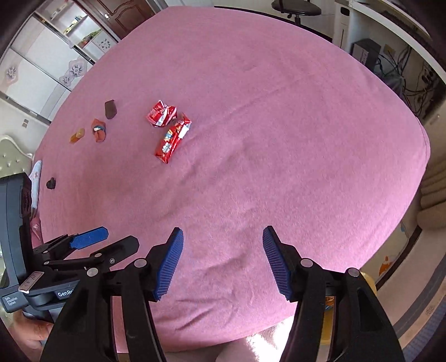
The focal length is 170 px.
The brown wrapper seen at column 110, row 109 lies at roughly 434 mm from the camera.
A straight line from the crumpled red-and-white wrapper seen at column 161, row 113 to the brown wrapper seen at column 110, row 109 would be 300 mm long.
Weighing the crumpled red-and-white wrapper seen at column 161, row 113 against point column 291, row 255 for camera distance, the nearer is point column 291, row 255.
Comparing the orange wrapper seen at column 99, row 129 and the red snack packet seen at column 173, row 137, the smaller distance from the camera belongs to the red snack packet.
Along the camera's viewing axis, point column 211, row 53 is 374 mm out.
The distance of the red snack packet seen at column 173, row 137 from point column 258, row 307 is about 335 mm.
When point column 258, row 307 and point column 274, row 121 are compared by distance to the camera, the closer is point column 258, row 307.
